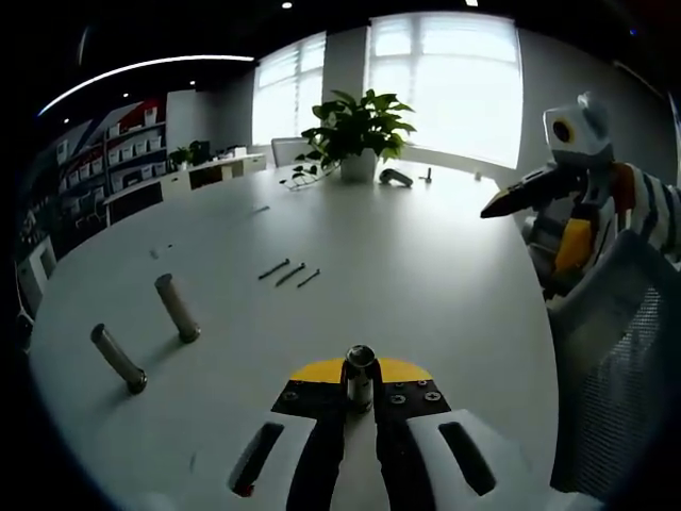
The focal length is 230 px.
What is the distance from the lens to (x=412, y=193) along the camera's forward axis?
679 mm

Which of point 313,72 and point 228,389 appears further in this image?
point 313,72

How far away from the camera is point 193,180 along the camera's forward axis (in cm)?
269.2

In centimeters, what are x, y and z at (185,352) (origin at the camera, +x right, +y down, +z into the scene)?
(-15.5, 8.4, 14.8)

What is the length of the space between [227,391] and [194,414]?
1.43 inches

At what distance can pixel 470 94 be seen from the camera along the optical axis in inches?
62.01

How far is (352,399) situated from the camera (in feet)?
0.42

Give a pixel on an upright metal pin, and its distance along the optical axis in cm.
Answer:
(361, 375), 10.4 cm

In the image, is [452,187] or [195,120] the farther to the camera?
[195,120]

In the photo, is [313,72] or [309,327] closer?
[309,327]

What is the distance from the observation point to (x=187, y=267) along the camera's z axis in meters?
0.26

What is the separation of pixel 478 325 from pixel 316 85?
341.1 centimetres

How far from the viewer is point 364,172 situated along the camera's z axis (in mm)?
775

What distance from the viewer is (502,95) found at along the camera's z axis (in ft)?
4.58

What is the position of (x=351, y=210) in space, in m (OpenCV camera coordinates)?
(-0.010, -0.110, 0.487)

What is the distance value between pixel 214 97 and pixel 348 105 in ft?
17.36

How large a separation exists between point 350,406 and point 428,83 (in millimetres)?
2643

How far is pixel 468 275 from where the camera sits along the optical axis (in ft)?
0.92
